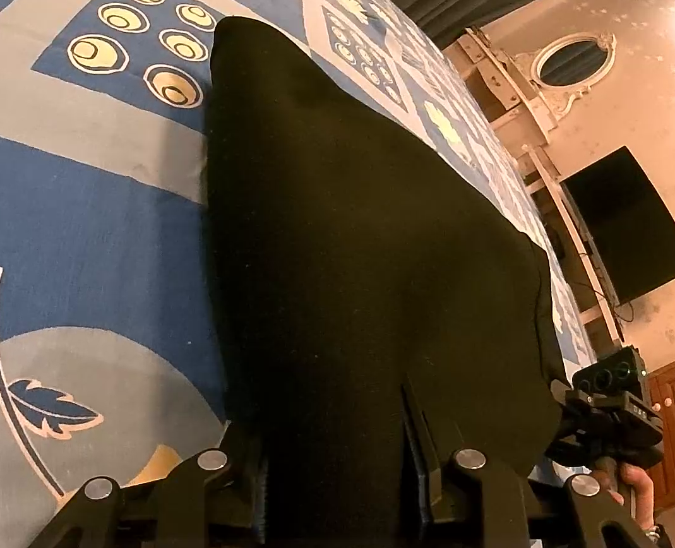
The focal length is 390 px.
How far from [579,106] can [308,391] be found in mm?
2907

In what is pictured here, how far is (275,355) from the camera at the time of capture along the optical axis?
9.7 cm

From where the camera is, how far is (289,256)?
4.16 inches

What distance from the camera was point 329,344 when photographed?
9.4cm

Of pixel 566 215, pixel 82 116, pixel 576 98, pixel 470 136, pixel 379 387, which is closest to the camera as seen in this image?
pixel 379 387

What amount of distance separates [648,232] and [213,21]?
2.07 metres

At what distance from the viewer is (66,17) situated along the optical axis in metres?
0.12

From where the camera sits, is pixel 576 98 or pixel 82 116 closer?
pixel 82 116

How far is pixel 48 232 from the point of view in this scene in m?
0.09

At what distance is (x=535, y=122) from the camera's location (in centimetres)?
210.4

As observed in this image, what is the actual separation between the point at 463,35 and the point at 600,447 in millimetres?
3158

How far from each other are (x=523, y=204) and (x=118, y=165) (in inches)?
36.39

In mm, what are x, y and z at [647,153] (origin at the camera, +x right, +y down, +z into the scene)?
(1901, -763, 1717)

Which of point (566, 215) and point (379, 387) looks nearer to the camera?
point (379, 387)

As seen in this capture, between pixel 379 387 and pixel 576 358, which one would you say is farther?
pixel 576 358

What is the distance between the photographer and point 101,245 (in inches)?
4.16

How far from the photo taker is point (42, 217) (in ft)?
0.30

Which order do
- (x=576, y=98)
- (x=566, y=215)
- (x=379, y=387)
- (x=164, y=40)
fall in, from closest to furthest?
1. (x=379, y=387)
2. (x=164, y=40)
3. (x=566, y=215)
4. (x=576, y=98)

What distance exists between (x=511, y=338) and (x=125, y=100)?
8.80 inches

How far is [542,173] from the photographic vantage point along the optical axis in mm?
1936

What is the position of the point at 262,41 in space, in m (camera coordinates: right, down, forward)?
(-0.036, -0.112, 0.159)

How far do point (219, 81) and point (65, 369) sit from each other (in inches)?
5.25

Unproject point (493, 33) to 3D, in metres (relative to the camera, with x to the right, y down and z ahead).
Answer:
(1.315, -2.058, 2.625)
